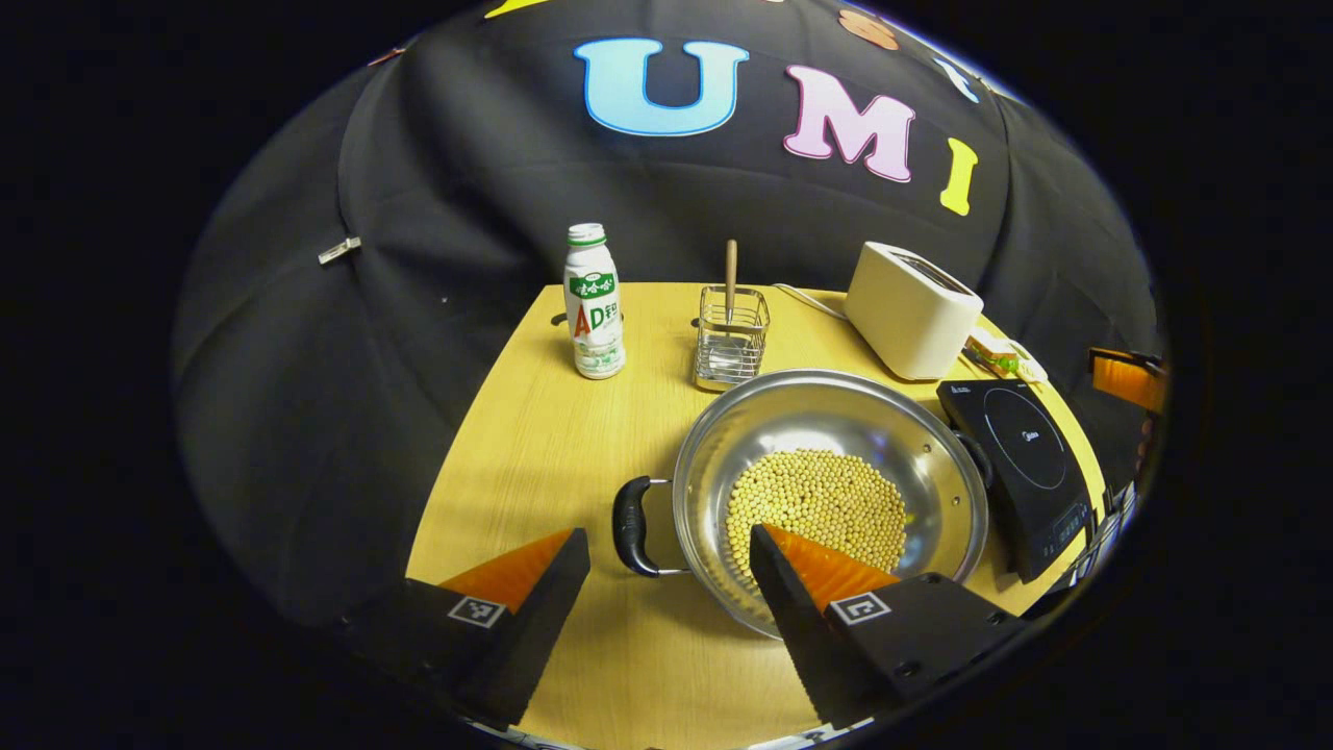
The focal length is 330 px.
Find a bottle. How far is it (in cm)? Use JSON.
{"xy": [594, 302], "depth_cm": 32.9}
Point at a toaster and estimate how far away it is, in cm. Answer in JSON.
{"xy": [911, 309], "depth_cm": 35.5}
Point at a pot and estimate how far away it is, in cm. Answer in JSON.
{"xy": [828, 490], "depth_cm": 26.8}
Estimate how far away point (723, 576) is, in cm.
19.7
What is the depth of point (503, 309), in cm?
66.6
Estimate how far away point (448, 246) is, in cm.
52.5
